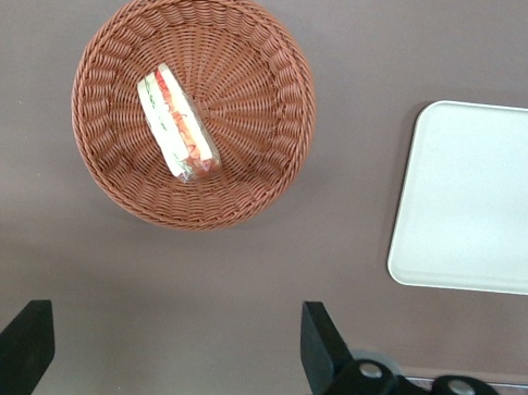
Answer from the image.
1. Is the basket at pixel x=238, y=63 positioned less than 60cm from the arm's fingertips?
yes
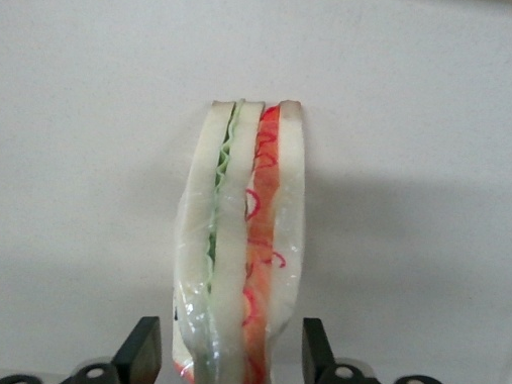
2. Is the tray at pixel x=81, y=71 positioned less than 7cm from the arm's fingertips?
no
